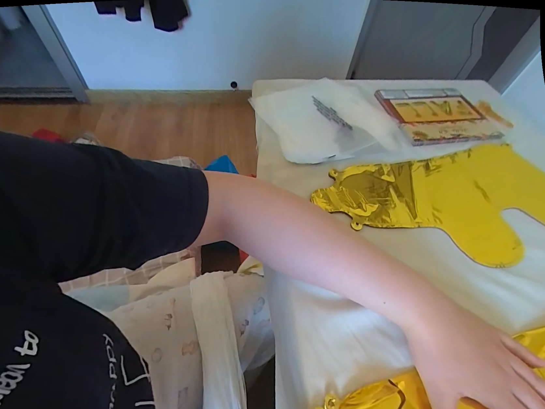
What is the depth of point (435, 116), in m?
0.53
